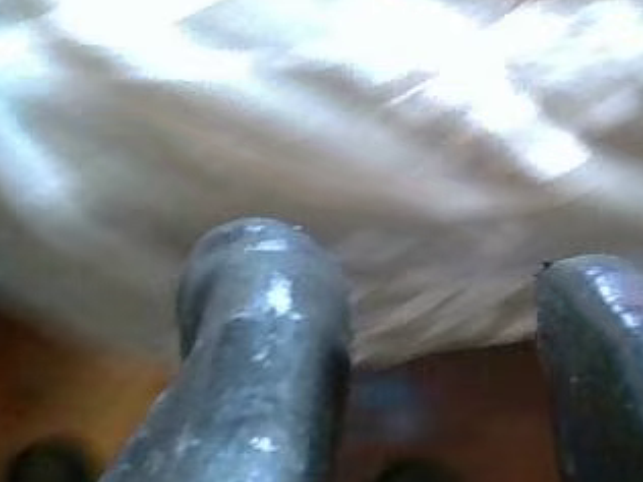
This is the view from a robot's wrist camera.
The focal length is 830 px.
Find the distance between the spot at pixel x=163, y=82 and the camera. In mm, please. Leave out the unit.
254

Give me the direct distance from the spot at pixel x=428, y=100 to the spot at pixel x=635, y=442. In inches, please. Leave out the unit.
7.6

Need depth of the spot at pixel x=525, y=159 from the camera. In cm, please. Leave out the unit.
25.0

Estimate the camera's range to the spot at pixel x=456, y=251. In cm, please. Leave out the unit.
27.1

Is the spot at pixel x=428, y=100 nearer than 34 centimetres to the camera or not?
yes

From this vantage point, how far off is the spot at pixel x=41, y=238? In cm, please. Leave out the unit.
29.3

